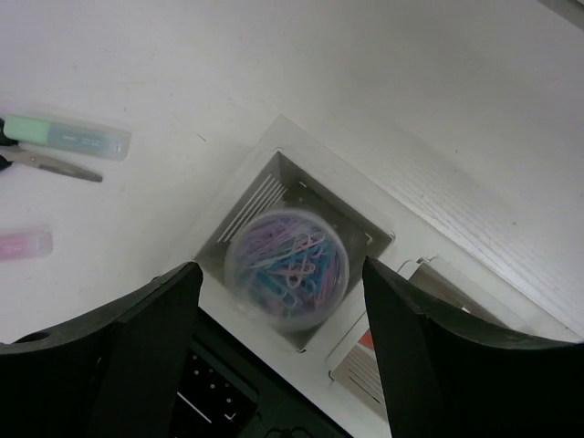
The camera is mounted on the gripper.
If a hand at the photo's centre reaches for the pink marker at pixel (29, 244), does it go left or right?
left
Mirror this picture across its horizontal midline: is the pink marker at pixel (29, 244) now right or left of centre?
left
